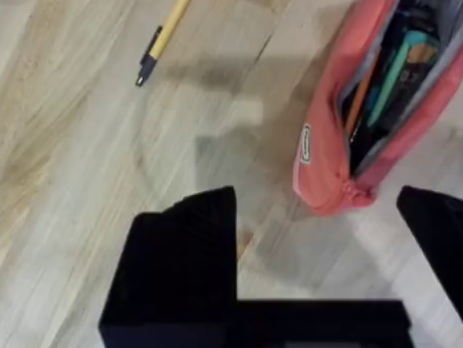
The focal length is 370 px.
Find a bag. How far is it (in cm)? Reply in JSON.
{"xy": [333, 188], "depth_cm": 30.4}
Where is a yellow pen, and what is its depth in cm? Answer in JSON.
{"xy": [164, 31], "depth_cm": 36.8}
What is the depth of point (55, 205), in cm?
40.3
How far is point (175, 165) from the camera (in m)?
0.391
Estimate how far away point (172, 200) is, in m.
0.395
